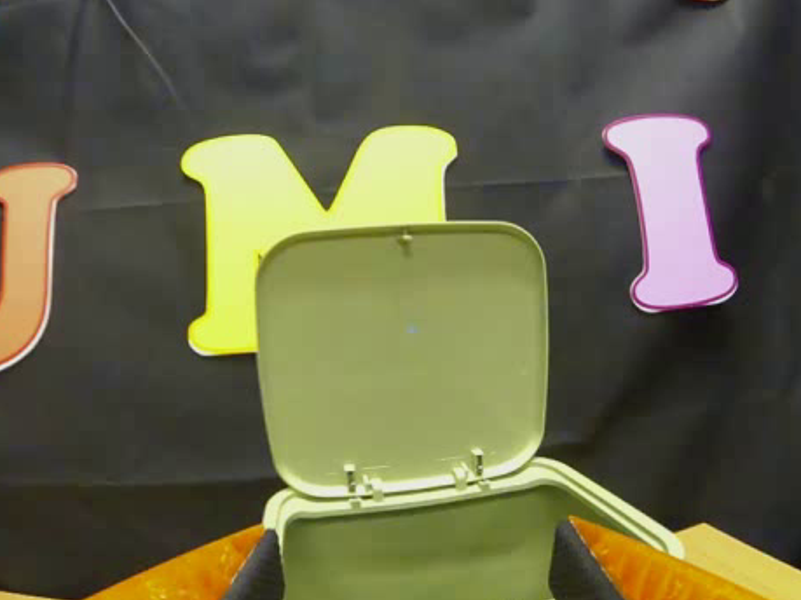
For the bin lid, the width is 178 millimetres.
The direct distance between the pale green desktop bin at x=423, y=503 and the bin lid at x=400, y=306 works out to 139 millimetres.
